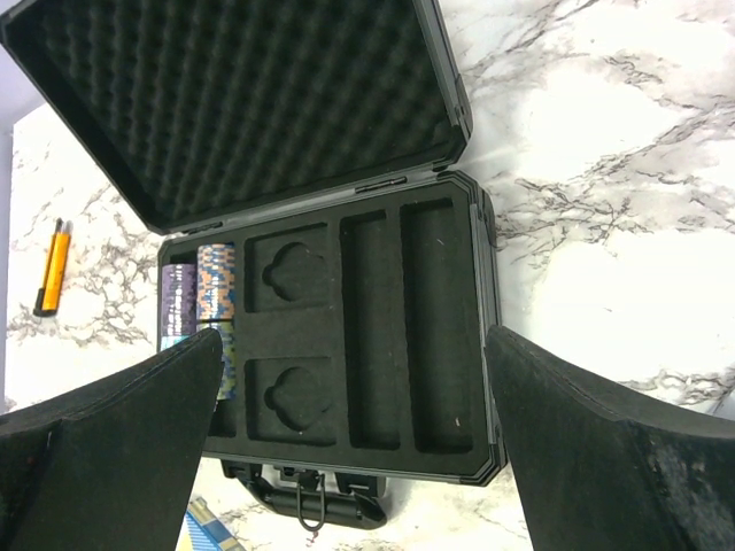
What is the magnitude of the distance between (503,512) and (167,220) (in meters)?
0.403

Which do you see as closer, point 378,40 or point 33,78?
point 378,40

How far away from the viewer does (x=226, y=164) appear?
0.398 meters

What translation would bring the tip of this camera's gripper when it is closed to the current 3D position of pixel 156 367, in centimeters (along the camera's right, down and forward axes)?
(-4.5, 0.2, -4.2)

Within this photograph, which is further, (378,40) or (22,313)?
(22,313)

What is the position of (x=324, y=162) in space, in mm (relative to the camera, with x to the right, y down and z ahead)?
(-37, -93, 361)

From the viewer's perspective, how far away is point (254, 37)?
317 millimetres

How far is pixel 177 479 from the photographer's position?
11.4 cm

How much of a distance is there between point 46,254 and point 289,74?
0.567m

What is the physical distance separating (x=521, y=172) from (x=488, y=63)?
0.098 m

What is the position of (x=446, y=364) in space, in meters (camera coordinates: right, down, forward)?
(0.054, 0.061, 0.323)

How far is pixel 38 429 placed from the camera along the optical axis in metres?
0.070

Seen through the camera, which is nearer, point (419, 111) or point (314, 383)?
point (419, 111)

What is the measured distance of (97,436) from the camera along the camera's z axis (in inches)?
3.21

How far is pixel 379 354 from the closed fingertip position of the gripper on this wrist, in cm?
20.0

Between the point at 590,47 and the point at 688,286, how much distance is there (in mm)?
183

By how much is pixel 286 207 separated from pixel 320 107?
0.302 feet

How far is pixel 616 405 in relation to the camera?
8.0cm

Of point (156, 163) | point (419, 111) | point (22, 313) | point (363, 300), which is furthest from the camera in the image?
point (22, 313)

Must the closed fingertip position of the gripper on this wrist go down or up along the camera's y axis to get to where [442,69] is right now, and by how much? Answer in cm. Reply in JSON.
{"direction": "up", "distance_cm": 14.8}

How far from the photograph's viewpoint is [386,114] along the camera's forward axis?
0.324 meters

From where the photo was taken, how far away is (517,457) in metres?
0.119

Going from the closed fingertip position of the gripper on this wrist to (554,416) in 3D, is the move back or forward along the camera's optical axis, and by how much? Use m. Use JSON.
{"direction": "back", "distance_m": 0.055}

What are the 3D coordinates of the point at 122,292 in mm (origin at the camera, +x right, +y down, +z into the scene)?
(-318, 17, 571)

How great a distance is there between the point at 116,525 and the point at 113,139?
418 millimetres

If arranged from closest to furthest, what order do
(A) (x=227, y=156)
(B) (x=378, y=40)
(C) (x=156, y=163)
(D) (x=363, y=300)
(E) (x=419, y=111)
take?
(B) (x=378, y=40)
(E) (x=419, y=111)
(D) (x=363, y=300)
(A) (x=227, y=156)
(C) (x=156, y=163)

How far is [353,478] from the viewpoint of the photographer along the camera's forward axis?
1.086 ft
